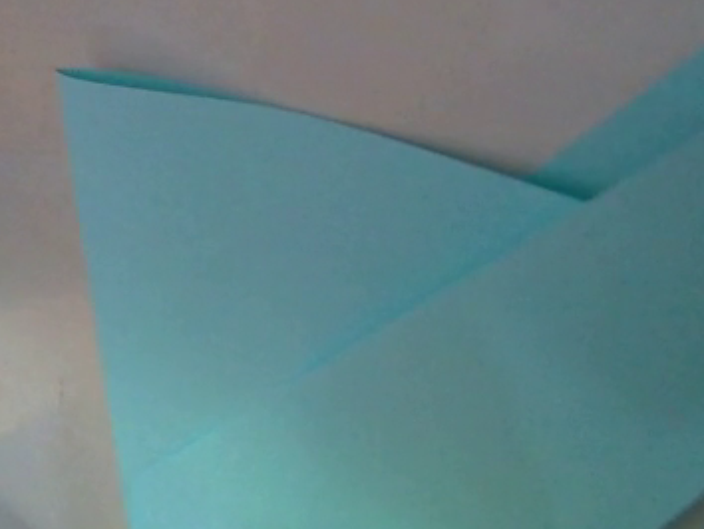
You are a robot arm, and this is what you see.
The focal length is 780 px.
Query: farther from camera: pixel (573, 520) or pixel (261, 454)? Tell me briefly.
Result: Pixel (261, 454) is more distant.
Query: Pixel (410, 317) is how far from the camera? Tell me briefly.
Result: Roughly 2.7 in from the viewpoint.
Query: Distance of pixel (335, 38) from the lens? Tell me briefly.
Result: 2.6 in, roughly.
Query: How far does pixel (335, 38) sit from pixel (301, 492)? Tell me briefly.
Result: Estimated: 2.0 in.
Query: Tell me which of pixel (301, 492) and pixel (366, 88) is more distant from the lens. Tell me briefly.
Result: Probably pixel (301, 492).
